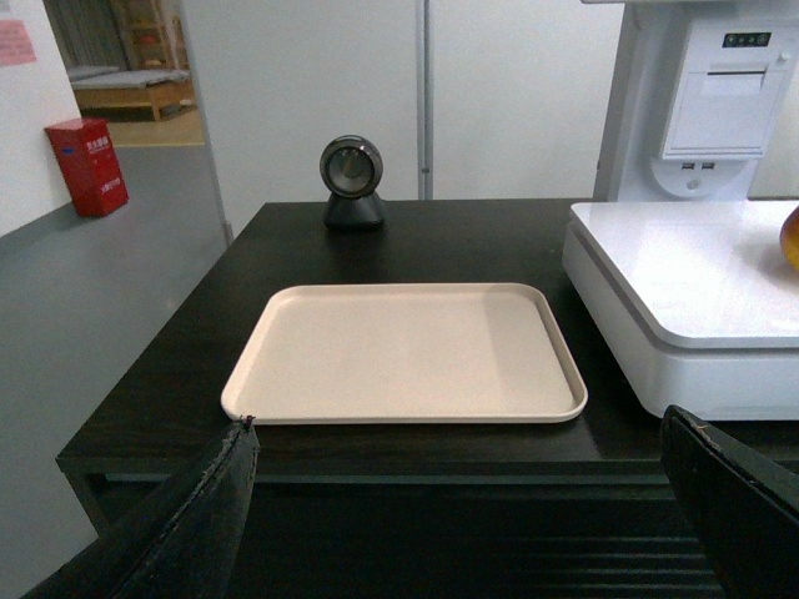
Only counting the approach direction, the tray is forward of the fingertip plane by thirty-two centimetres.
